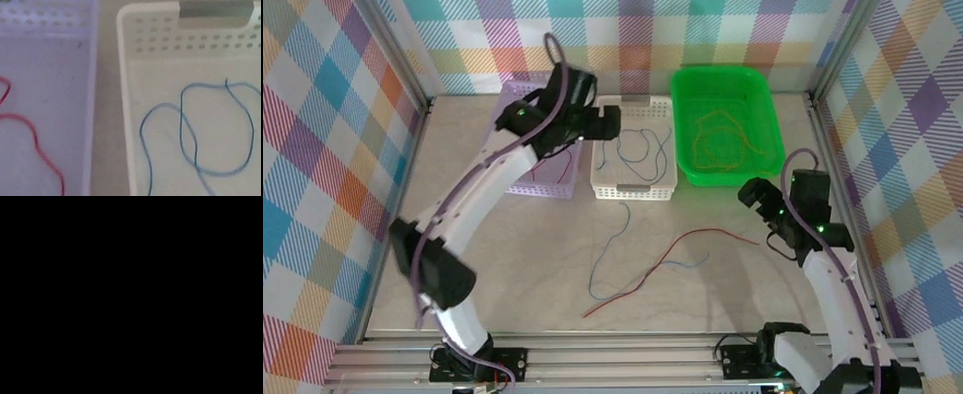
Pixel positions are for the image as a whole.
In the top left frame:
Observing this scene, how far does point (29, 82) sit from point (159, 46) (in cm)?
15.2

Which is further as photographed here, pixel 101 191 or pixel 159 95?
pixel 159 95

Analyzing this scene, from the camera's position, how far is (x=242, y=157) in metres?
0.390

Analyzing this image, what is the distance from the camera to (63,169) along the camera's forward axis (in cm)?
38.6

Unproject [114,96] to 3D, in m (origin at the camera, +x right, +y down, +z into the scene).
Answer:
(-0.017, -0.001, 0.427)

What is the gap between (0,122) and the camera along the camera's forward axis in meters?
0.411

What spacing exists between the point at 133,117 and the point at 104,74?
66 mm

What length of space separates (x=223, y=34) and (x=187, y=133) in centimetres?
12.1

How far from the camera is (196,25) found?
0.403 metres

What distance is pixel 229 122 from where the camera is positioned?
40.8cm

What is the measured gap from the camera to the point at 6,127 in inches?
16.07

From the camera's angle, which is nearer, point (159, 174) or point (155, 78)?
point (159, 174)

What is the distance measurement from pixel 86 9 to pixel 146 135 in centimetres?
15.1

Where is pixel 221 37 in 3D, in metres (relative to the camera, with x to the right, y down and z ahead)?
(0.105, -0.069, 0.421)

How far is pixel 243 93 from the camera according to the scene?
0.425m

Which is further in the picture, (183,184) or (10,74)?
(10,74)

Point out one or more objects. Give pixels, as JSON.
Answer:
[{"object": "blue cable", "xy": [217, 150]}]

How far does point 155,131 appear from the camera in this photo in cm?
40.4
